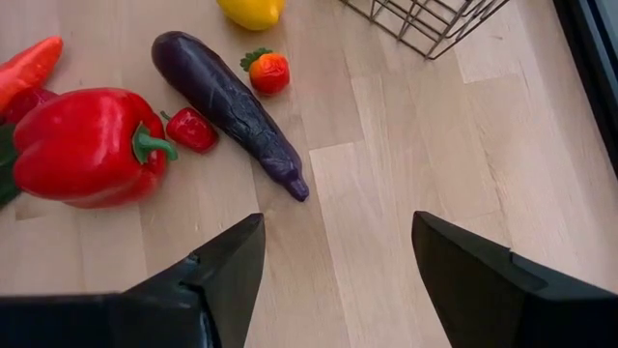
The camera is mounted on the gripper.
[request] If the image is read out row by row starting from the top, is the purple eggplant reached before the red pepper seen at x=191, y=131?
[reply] yes
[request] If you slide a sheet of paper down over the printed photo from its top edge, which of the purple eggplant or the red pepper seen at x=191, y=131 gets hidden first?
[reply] the purple eggplant
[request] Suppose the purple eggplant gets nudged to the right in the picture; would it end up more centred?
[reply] yes
